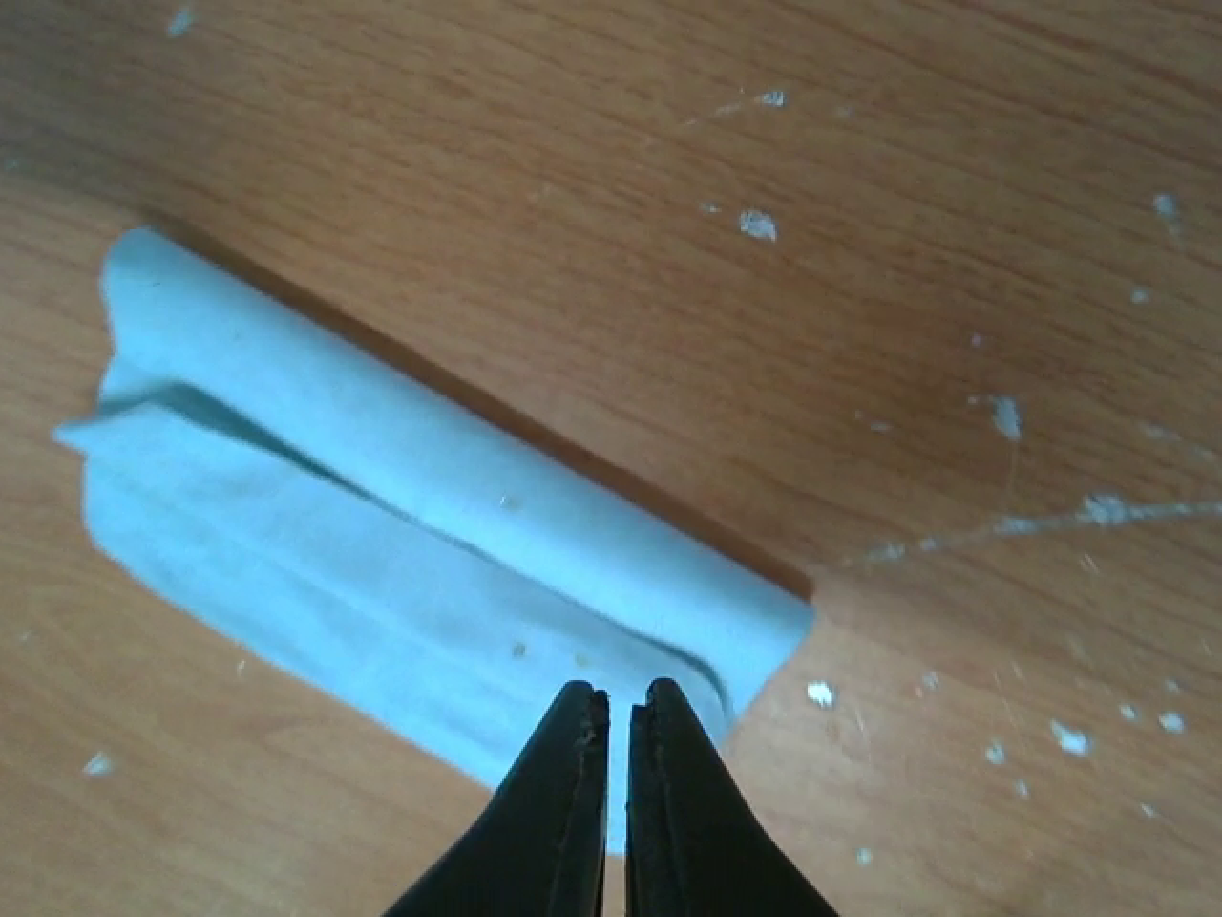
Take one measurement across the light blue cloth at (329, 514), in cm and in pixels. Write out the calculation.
True span ≈ 13.4 cm
Edge pixels: (104, 386), (722, 737)
Apparent span = √((722 - 104)² + (737 - 386)²) = 711 px
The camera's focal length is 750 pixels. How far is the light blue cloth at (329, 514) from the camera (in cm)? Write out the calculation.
Distance from the camera = focal length × true span / apparent span = 750 × 13.4 / 711 = 14.1 cm
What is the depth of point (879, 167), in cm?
11.0
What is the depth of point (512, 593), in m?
0.14
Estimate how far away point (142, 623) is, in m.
0.16
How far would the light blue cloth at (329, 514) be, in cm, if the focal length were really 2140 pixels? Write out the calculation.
Distance from the camera = focal length × true span / apparent span = 2140 × 13.4 / 711 = 40.3 cm
